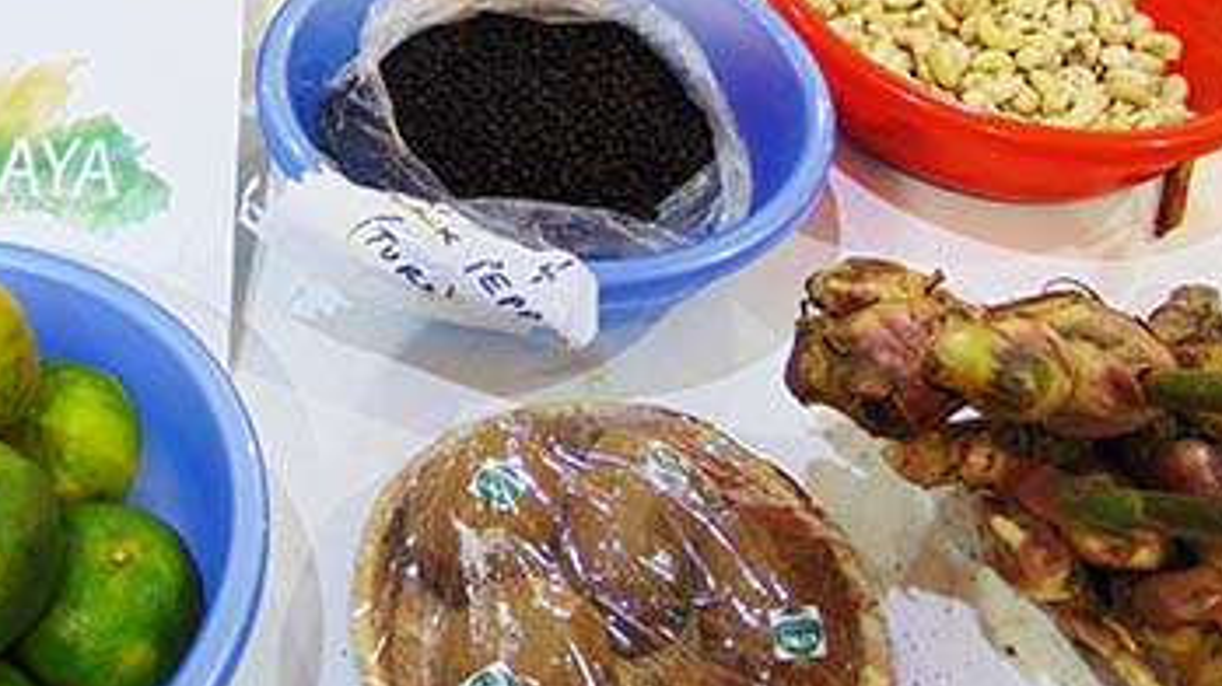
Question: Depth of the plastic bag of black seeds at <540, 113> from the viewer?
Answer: around 93.0 centimetres

